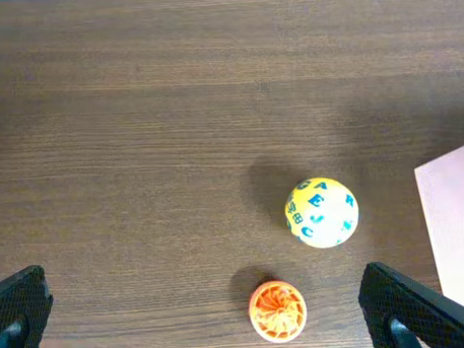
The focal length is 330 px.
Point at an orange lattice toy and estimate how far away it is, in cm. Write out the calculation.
Pixel: (278, 305)
Edges: (249, 311), (306, 311)
Size in pixels = 306 - 249 = 57 px
True size ~ 5.2 cm
Distance = focal length * true size / size in pixels = 330 * 5.2 / 57 = 30.1 cm
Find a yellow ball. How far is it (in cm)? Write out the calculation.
Pixel: (321, 210)
Edges: (296, 186), (347, 238)
Size in pixels = sqrt((347 - 296)**2 + (238 - 186)**2) = 73 px
True size ~ 6.4 cm
Distance = focal length * true size / size in pixels = 330 * 6.4 / 73 = 28.9 cm
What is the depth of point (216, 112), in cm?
38.8
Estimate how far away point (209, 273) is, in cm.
33.4
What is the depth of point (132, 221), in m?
0.35
